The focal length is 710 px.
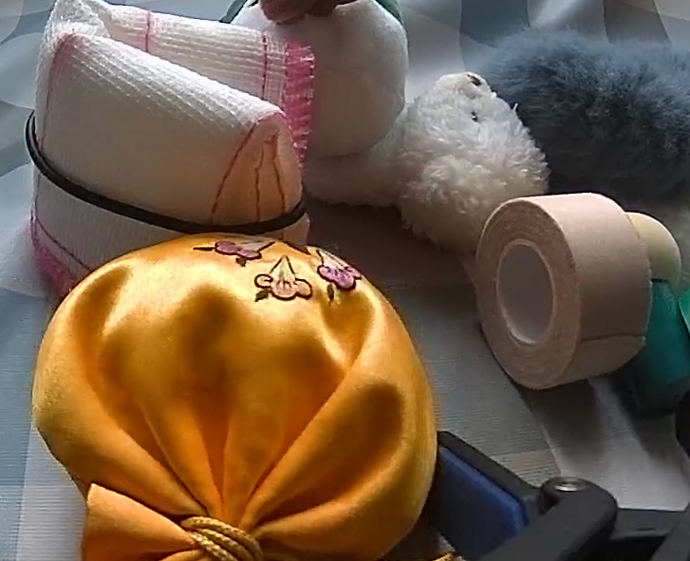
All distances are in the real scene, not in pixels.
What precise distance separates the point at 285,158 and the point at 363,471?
7.4 centimetres

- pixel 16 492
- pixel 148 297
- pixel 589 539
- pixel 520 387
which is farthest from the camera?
pixel 520 387

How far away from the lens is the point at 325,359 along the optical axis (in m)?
0.106

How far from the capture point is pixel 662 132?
20.1 centimetres

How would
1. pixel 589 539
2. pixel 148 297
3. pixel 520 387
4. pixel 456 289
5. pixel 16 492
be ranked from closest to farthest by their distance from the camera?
pixel 589 539, pixel 148 297, pixel 16 492, pixel 520 387, pixel 456 289

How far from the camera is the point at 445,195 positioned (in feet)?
0.636

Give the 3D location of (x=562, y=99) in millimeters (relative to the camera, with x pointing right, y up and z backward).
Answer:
(70, 55, -210)

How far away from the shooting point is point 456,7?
1.165 feet

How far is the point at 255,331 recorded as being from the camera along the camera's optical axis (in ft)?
0.346

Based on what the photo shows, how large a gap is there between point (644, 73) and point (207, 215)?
14.8 centimetres

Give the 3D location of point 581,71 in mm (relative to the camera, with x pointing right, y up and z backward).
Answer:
(76, 63, -207)

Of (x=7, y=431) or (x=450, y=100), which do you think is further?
(x=450, y=100)

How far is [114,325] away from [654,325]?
14.1 cm

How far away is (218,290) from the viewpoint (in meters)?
0.108

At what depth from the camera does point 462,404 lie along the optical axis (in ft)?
0.573

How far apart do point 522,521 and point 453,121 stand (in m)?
0.134

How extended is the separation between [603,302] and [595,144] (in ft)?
0.236

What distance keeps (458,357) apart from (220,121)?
9.0 cm

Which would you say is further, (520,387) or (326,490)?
(520,387)

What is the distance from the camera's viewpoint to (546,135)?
217mm

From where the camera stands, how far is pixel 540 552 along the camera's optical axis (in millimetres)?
78

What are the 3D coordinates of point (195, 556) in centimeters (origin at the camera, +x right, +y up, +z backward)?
(-2.0, -3.9, -9.2)

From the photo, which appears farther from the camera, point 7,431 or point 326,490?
point 7,431
